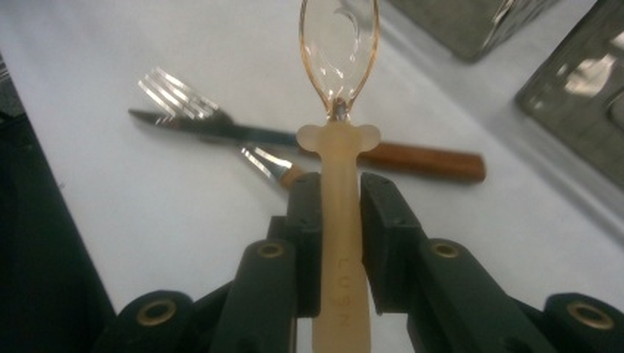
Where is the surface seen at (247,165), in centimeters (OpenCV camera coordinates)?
(-3.6, -0.7, 18.5)

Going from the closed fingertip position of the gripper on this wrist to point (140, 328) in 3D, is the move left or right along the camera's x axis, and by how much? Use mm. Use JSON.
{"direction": "left", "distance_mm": 37}

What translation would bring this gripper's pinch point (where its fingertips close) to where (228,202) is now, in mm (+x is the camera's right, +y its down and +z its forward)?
(-55, 5, 66)

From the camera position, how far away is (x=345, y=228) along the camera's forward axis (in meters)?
0.086

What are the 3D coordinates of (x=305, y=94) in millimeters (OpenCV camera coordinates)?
(-3, -52, 200)

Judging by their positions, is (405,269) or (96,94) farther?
(96,94)

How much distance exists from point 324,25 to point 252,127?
0.102 m

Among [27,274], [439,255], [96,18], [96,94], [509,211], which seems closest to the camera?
[439,255]

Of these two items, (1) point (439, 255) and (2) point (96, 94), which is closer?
(1) point (439, 255)

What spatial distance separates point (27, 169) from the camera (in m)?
0.237

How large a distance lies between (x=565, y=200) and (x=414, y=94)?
0.326 ft

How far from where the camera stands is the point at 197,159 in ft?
0.618

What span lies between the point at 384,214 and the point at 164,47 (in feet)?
0.694

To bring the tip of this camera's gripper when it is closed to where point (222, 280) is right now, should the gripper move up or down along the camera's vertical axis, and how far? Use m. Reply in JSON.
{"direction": "down", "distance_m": 0.044}

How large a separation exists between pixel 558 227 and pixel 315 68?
15.6 centimetres

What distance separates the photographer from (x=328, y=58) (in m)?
0.090

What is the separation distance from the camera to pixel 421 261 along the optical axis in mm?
68

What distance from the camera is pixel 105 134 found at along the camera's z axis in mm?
198

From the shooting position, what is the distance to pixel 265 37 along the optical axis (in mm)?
219

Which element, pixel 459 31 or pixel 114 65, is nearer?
pixel 459 31

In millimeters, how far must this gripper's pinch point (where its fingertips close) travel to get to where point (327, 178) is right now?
26

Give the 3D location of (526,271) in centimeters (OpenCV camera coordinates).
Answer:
(10.6, 4.6, 15.6)

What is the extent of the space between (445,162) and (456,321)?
0.418 ft

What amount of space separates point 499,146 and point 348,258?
5.63 inches

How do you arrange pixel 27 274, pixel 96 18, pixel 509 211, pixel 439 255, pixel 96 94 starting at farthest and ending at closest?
1. pixel 96 18
2. pixel 96 94
3. pixel 27 274
4. pixel 509 211
5. pixel 439 255

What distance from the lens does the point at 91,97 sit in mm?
209

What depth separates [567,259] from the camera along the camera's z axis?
0.157 m
